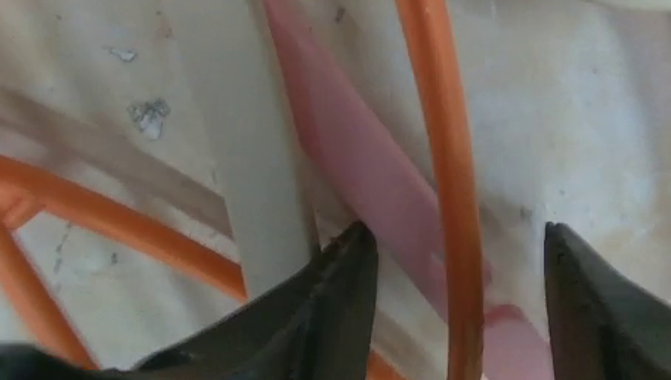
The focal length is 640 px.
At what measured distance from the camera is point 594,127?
0.466 feet

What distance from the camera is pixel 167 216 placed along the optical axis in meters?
0.158

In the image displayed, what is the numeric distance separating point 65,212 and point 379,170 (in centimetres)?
6.8

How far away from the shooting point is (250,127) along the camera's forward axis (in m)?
0.121

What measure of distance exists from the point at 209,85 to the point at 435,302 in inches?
2.78

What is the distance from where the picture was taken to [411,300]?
0.528 ft

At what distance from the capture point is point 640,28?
0.436ft

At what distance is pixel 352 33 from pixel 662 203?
86mm

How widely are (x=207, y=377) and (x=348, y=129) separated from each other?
0.240ft

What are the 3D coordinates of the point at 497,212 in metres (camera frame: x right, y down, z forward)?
(0.039, 0.005, 0.151)

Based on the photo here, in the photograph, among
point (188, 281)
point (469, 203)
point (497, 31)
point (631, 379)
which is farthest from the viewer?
point (188, 281)

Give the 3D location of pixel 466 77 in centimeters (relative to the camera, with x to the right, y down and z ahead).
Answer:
(2.9, -2.5, 14.0)

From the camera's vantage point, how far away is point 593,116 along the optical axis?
14.1 centimetres

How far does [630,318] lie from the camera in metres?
0.084

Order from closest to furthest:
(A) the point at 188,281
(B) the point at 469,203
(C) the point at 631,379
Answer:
(C) the point at 631,379, (B) the point at 469,203, (A) the point at 188,281

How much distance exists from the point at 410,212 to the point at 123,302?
2.93 inches

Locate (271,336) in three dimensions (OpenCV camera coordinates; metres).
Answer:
(-0.008, 0.019, 0.087)

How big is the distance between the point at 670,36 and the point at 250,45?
0.303 ft

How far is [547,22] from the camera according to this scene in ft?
0.441

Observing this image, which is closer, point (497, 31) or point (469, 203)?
point (469, 203)

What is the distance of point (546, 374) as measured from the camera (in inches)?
6.16

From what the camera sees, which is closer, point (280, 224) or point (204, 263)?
point (280, 224)

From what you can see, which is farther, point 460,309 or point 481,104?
point 481,104
